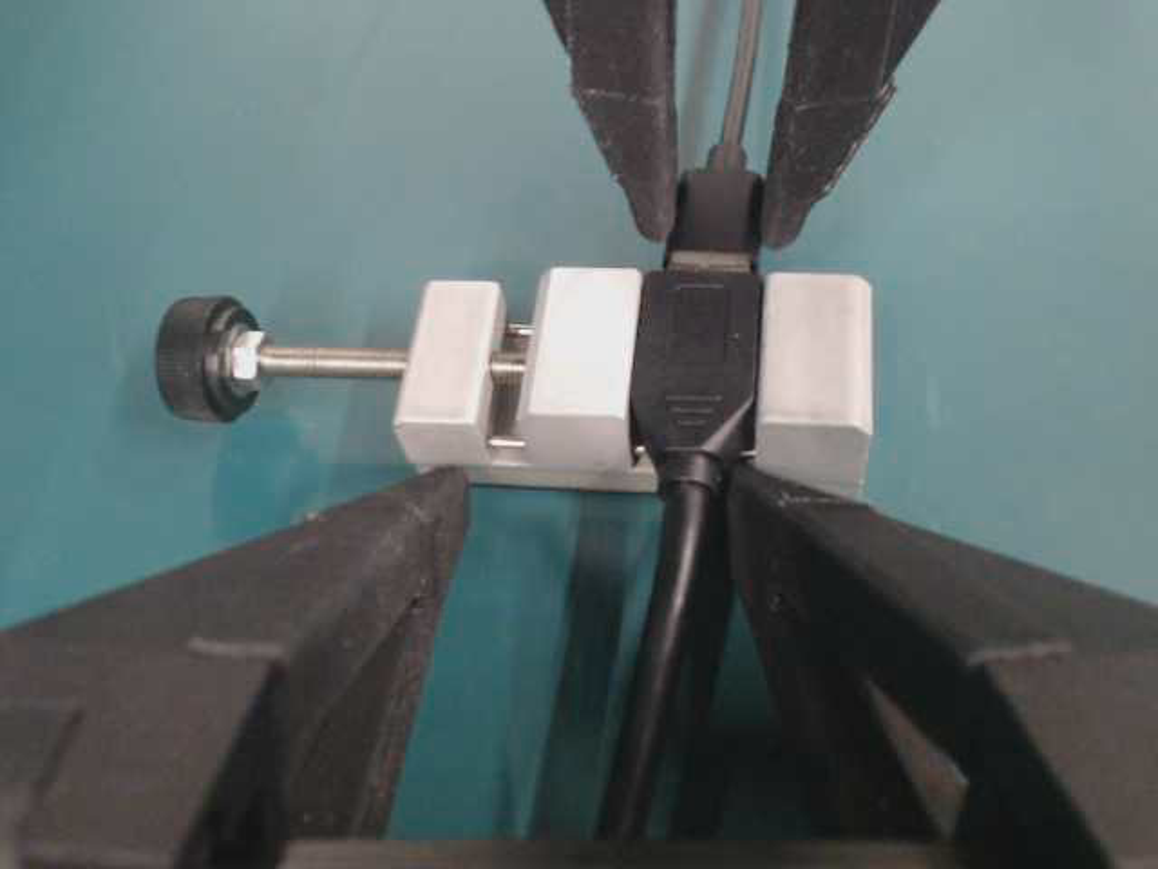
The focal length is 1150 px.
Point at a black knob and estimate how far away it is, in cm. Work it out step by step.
Pixel: (199, 326)
Endpoints: (207, 297), (207, 420)
Apparent span = 420 - 297 = 123 px
True span ≈ 1.6 cm
Distance = focal length × true span / apparent span = 1150 × 1.6 / 123 = 15.0 cm
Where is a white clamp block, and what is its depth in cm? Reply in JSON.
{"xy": [815, 406], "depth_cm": 13.6}
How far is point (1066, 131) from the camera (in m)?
0.184
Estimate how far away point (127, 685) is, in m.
0.072
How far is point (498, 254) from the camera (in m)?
0.182
